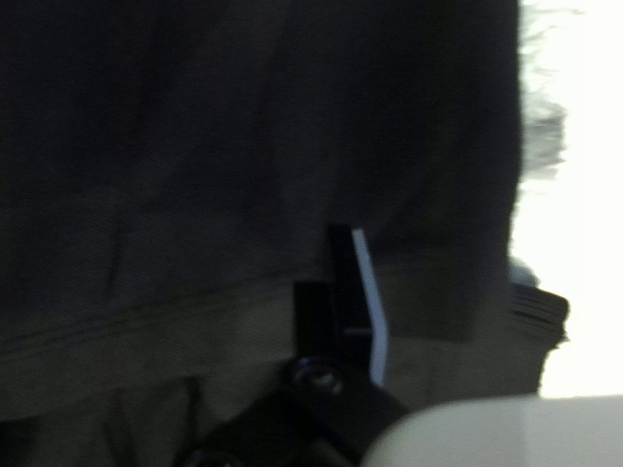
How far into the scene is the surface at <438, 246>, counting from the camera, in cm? Approximately 17.3 cm
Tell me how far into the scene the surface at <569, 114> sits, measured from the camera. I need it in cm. Approximately 18.8 cm
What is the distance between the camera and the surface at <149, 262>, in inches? Approximately 6.4 in
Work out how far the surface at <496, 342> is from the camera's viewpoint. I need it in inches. Approximately 7.7 in
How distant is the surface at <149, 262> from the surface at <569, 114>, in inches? Approximately 4.8 in
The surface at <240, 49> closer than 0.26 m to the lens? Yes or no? Yes
